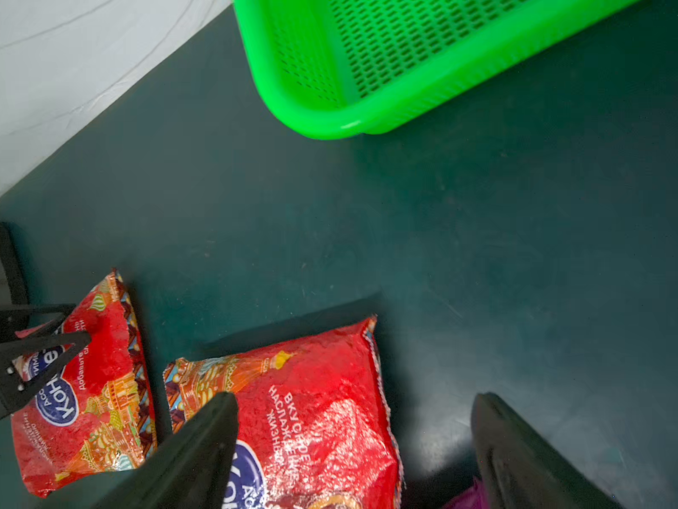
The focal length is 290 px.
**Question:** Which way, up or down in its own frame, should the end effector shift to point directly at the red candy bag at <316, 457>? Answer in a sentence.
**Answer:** In the gripper's frame, pointing straight at the red candy bag at <316, 457> requires the gripper to move down.

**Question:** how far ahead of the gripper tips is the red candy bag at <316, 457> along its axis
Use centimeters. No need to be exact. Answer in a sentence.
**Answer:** To be level with the red candy bag at <316, 457>, the gripper must still advance 7 centimeters.

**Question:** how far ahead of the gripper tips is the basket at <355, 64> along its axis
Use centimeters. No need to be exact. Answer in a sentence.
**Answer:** To be level with the basket at <355, 64>, the gripper must still advance 26 centimeters.

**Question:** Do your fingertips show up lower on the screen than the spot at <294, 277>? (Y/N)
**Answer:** Y.

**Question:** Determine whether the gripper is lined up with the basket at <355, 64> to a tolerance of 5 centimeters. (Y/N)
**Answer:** N.

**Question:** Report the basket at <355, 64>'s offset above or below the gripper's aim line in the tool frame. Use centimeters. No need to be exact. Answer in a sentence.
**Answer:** The gripper's vertical error to the basket at <355, 64>, expressed in its own frame, is 11 centimeters up.

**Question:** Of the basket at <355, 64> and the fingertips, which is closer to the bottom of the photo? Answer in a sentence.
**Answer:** The fingertips are closer to the bottom edge than the basket at <355, 64>.

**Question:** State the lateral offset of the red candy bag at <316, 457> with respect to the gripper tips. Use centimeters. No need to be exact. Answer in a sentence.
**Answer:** The left/right displacement of the red candy bag at <316, 457> relative to the tool tip is 2 centimeters left.

